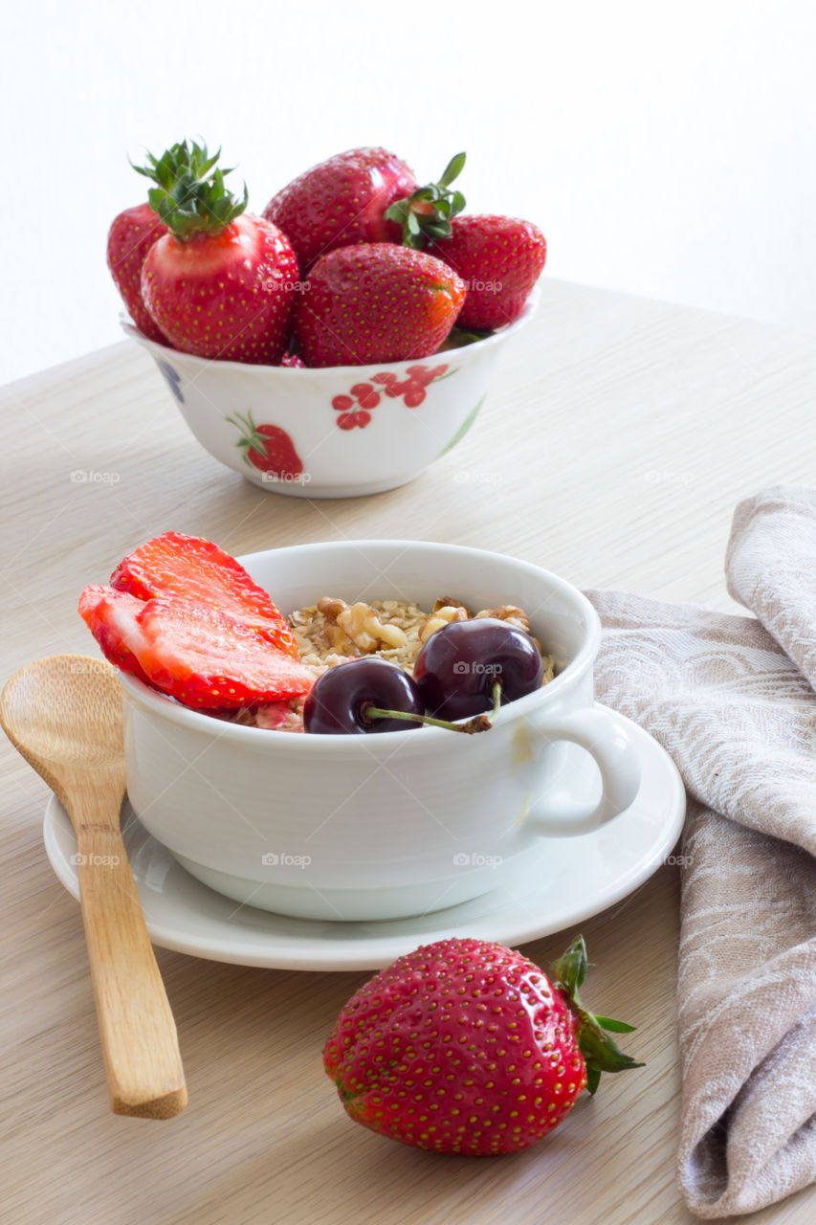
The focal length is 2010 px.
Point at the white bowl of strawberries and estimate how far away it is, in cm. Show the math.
Location: (321, 315)
Endpoints: (116, 278), (501, 341)
Apparent span = √((501 - 116)² + (341 - 278)²) = 390 px
Physical span ≈ 13.2 cm
Depth = focal length · physical span / apparent span = 2010 · 13.2 / 390 = 68.0 cm
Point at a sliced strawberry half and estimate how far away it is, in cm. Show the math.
Location: (190, 651)
Endpoints: (79, 609), (305, 690)
Apparent span = √((305 - 79)² + (690 - 609)²) = 240 px
Physical span ≈ 5.5 cm
Depth = focal length · physical span / apparent span = 2010 · 5.5 / 240 = 46.1 cm
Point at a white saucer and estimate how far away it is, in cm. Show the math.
Location: (381, 941)
Endpoints: (77, 897), (671, 848)
Apparent span = √((671 - 77)² + (897 - 848)²) = 596 px
Physical span ≈ 13.7 cm
Depth = focal length · physical span / apparent span = 2010 · 13.7 / 596 = 46.2 cm
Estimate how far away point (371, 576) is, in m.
0.53
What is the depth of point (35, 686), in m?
0.54
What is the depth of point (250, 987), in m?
0.46
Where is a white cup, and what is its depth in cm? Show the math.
Location: (387, 779)
Endpoints: (144, 823), (611, 713)
Apparent span = √((611 - 144)² + (823 - 713)²) = 480 px
Physical span ≈ 10.7 cm
Depth = focal length · physical span / apparent span = 2010 · 10.7 / 480 = 44.8 cm
